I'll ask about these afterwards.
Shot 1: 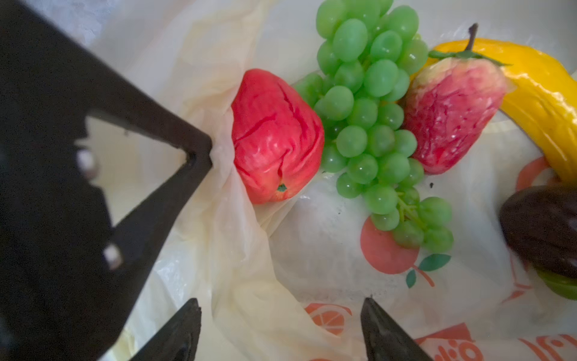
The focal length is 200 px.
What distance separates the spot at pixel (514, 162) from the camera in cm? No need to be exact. Roughly 16 cm.
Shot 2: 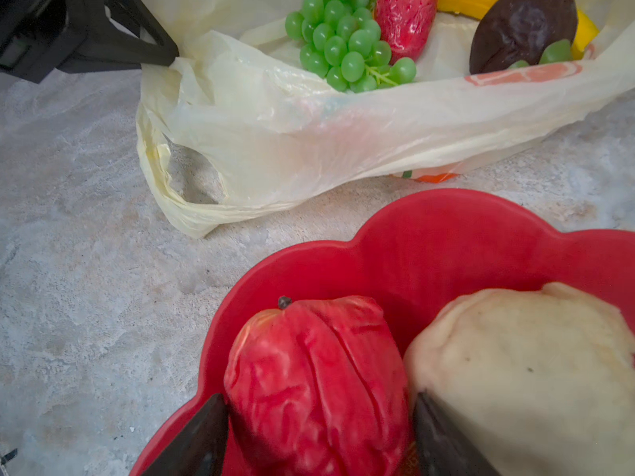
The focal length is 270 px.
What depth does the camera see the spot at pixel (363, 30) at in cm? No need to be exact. Roughly 22 cm.
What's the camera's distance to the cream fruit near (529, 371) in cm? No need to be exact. Roughly 8 cm.
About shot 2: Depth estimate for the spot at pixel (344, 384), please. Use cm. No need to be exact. Roughly 8 cm.
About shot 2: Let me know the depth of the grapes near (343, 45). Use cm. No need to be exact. Roughly 22 cm.
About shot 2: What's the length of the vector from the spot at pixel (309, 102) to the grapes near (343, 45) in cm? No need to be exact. Roughly 13 cm.
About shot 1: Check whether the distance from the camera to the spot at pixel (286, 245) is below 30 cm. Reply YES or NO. YES.
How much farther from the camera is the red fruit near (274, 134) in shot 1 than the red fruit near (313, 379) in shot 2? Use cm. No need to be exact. 2 cm.
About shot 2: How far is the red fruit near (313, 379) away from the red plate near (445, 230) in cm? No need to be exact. Roughly 9 cm.
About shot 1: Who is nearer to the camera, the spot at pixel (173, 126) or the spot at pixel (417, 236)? The spot at pixel (173, 126).
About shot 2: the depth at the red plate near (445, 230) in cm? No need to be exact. Roughly 13 cm.
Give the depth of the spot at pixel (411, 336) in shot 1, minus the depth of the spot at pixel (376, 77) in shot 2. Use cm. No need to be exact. -8 cm.
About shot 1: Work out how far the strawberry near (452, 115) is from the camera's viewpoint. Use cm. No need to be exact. Roughly 12 cm.
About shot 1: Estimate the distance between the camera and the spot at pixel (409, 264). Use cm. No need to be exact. Roughly 15 cm.
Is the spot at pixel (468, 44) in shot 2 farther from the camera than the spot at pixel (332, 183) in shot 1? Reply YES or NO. YES.
